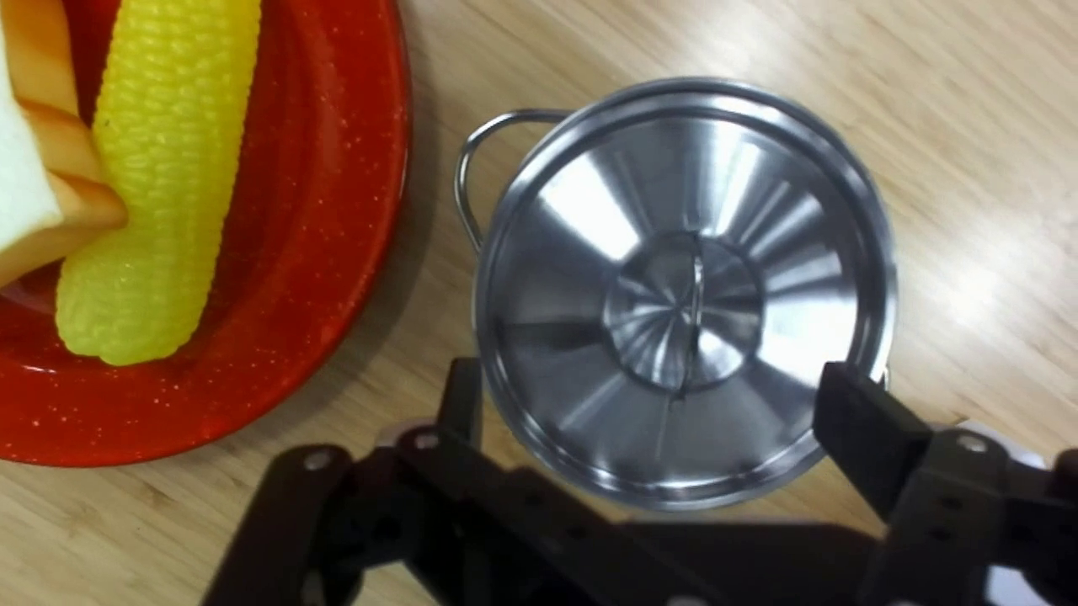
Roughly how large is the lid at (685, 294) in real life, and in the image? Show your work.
Physical size ≈ 13.2 cm
Edges: (685, 79), (685, 508)
Size in pixels = 508 - 79 = 429 px
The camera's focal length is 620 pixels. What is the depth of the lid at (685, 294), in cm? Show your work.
Depth = focal length × physical size / size in pixels = 620 × 13.2 / 429 = 19.1 cm
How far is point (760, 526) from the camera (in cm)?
9.6
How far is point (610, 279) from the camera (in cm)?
19.1
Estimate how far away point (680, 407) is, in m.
0.199
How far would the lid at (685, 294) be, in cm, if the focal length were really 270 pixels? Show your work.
Depth = focal length × physical size / size in pixels = 270 × 13.2 / 429 = 8.3 cm
